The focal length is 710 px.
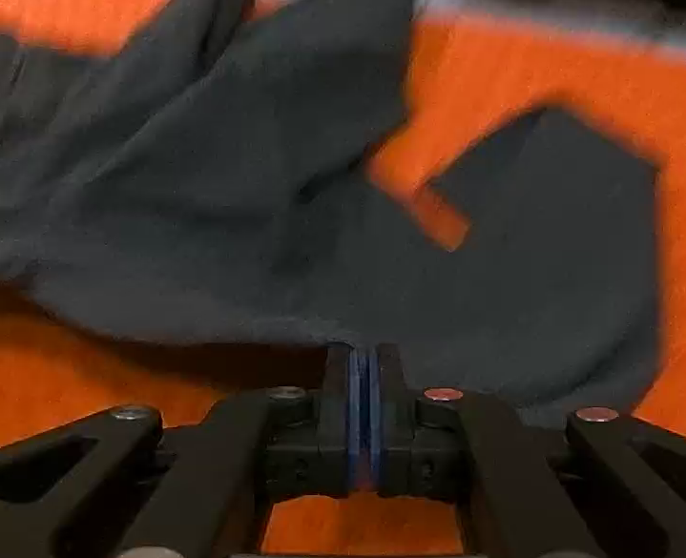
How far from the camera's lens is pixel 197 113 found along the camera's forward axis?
37.0cm

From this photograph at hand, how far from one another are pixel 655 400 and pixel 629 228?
87 millimetres

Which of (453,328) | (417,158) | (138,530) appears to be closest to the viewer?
(138,530)

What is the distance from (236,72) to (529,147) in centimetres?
16.9

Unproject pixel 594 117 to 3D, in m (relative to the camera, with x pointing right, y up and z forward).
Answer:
(0.150, 0.094, 0.396)

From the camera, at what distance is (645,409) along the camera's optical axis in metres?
0.30

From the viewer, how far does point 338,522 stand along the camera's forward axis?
29.3 cm

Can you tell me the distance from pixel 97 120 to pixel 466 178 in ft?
0.69

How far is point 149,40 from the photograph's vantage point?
41.3 cm

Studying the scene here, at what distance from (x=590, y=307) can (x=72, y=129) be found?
0.980 ft

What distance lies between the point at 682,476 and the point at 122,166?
1.109 ft

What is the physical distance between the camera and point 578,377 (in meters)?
0.30

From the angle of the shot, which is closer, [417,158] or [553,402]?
[553,402]

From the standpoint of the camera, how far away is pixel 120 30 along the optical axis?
507mm

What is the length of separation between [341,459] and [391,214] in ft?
0.91

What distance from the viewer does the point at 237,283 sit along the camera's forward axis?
1.150 ft

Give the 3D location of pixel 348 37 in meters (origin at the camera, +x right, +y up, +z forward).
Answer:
(0.003, 0.143, 0.405)

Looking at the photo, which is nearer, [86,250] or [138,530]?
[138,530]

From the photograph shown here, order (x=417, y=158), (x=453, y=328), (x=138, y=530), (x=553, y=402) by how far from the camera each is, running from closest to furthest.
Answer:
1. (x=138, y=530)
2. (x=553, y=402)
3. (x=453, y=328)
4. (x=417, y=158)

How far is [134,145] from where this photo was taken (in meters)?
0.36

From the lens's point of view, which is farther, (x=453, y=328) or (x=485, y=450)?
(x=453, y=328)

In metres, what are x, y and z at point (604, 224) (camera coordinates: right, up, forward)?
(0.129, 0.025, 0.333)

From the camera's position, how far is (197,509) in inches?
2.72
